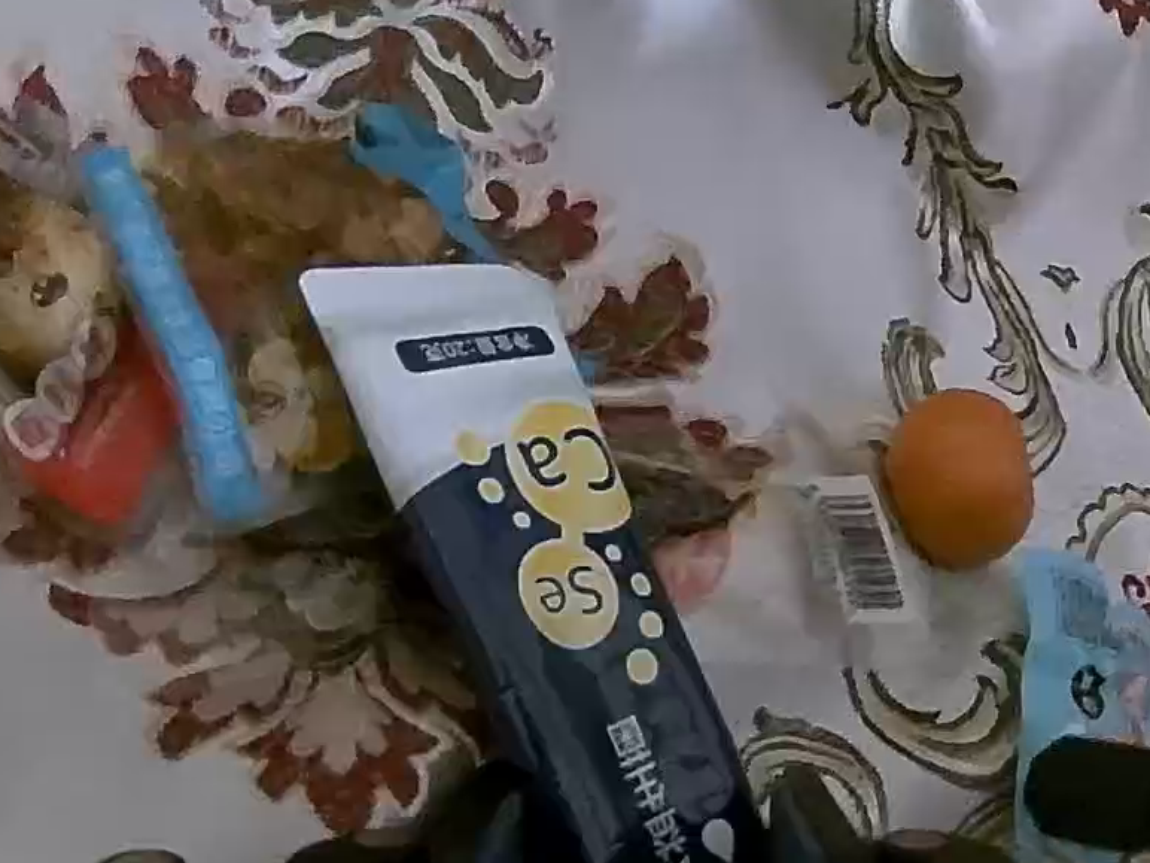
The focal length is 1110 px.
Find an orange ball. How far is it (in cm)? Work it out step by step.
Location: (960, 479)
Edge pixels: (930, 395), (987, 565)
Size in the image = √((987 - 930)² + (565 - 395)²) = 179 px
Real size ≈ 3.7 cm
Depth = focal length × real size / size in the image = 1110 × 3.7 / 179 = 22.9 cm
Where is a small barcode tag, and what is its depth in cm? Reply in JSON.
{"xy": [860, 546], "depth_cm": 21.7}
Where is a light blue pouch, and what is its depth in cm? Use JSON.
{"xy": [1091, 672], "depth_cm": 21.0}
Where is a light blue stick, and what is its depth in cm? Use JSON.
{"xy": [175, 337], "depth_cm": 14.9}
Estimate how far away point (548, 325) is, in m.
0.170
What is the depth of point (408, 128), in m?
0.196
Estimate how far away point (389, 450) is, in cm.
15.0
